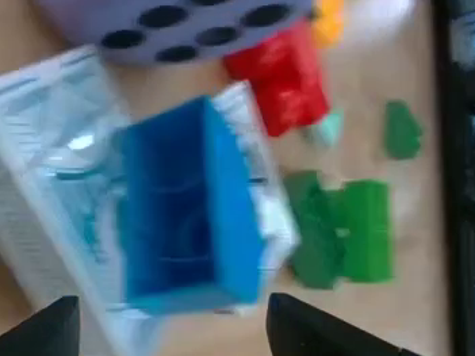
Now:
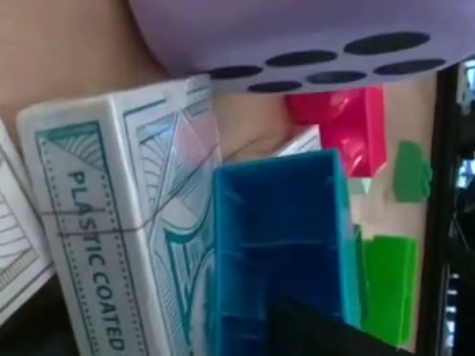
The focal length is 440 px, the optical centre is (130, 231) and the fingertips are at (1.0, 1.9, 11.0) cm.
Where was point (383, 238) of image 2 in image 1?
[351, 184]
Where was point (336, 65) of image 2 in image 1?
[205, 21]
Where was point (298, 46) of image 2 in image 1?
[147, 5]
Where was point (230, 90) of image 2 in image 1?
[141, 61]
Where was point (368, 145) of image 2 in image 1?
[307, 94]
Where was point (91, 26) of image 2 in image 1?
[3, 24]
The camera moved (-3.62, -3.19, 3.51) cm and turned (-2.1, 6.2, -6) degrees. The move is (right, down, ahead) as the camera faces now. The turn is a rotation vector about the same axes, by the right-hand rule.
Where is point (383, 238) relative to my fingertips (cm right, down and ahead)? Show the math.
In image 1: (351, 184)
Lens distortion: small
Without the rotation = (351, 184) rotated by (2.1, -6.2, 6) degrees = (299, 190)
Parallax in x = 299 - 383 = -84 px
Pixels from centre = 299 - 130 = 169 px
Depth = (focal length * move right - pixels from centre * move ahead) / parallax = (440 * (-3.62) - 169 * 3.51) / (-84) = (-1592.8 - 593.19) / (-84) = -2185.99 / (-84) = 26.0 cm
Right of the camera: about 15.1 cm
Down from the camera: about 0.4 cm
Offset = (right, down, depth) - fingertips = (15.1, 0.4, 26.0) - (1.0, 1.9, 11.0) = (14.1, -1.5, 15.0) cm
Is that point where the fingertips would close? no
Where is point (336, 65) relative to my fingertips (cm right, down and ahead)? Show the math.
In image 1: (205, 21)
Lens distortion: small
Without the rotation = (205, 21) rotated by (2.1, -6.2, 6) degrees = (180, 11)
Parallax in x = 180 - 336 = -156 px
Pixels from centre = 180 - 130 = 50 px
Depth = (focal length * move right - pixels from centre * move ahead) / parallax = (440 * (-3.62) - 50 * 3.51) / (-156) = (-1592.8 - 175.5) / (-156) = -1768.3 / (-156) = 11.3 cm
Right of the camera = (x - centre x) * depth / focal length = (336 - 130) * 11.3 / 440 = 5.3 cm
Down from the camera = (y - centre y) * depth / focal length = (65 - 231) * 11.3 / 440 = -4.3 cm
Offset = (right, down, depth) - fingertips = (5.3, -4.3, 11.3) - (1.0, 1.9, 11.0) = (4.3, -6.2, 0.3) cm
Is that point where the fingertips would close? no
